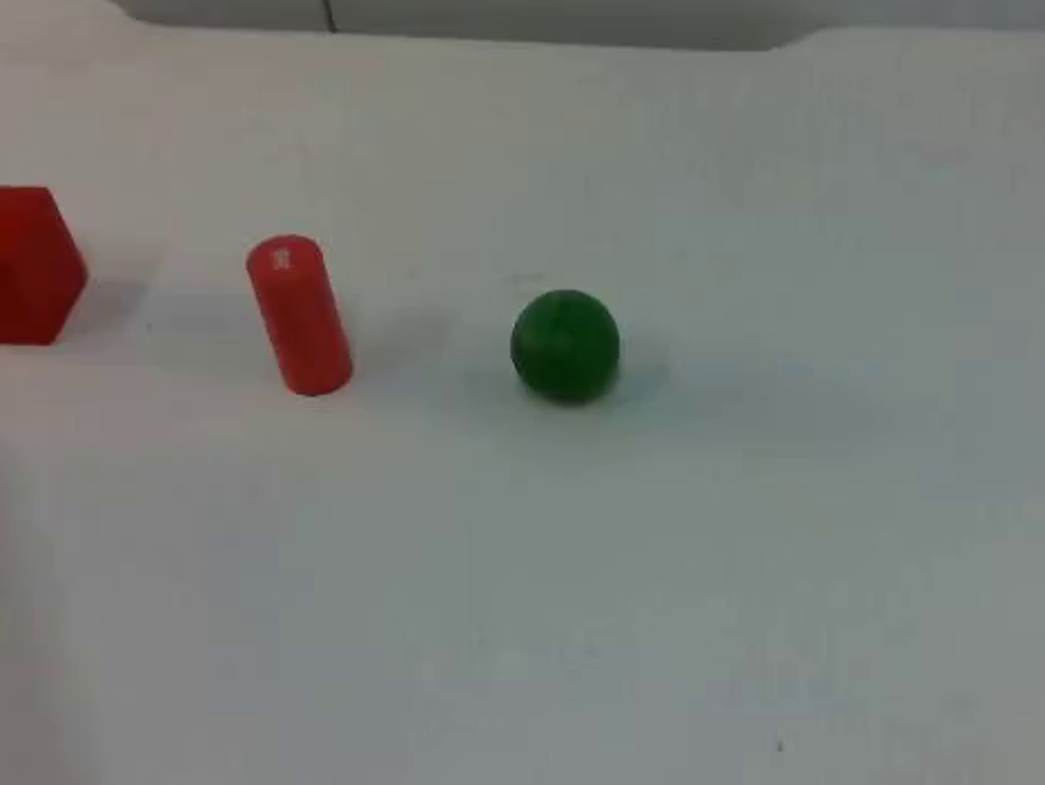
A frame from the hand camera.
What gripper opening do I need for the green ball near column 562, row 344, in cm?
Approximately 4.3 centimetres.

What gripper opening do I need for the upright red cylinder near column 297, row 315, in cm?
Approximately 2.9 centimetres.

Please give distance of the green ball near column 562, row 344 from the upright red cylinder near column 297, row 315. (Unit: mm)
Best guess: 103 millimetres.

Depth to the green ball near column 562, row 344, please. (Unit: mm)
It's 529 millimetres away.

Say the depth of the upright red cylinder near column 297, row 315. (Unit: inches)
That's 20.8 inches.

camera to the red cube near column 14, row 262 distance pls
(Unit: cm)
The red cube near column 14, row 262 sits about 55.8 centimetres away.

